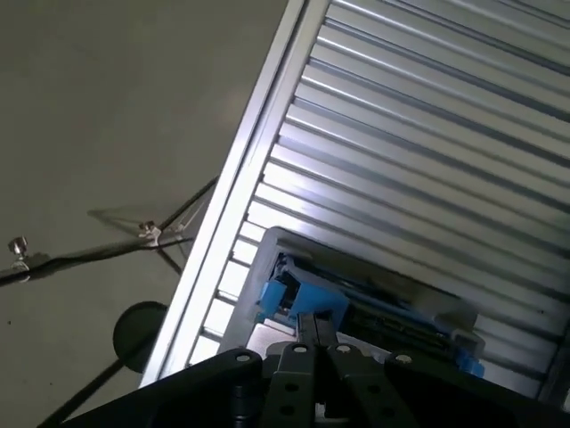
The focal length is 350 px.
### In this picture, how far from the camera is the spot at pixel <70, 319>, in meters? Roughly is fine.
That's 1.16 m.

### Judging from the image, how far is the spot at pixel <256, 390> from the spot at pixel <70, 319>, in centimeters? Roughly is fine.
Straight line: 130 cm.

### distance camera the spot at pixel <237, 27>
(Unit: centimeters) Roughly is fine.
Somewhere near 113 cm.

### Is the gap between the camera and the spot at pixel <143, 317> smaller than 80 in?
Yep

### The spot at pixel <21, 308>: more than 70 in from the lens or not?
Nope

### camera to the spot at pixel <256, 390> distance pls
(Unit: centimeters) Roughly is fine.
It's about 10 cm away.

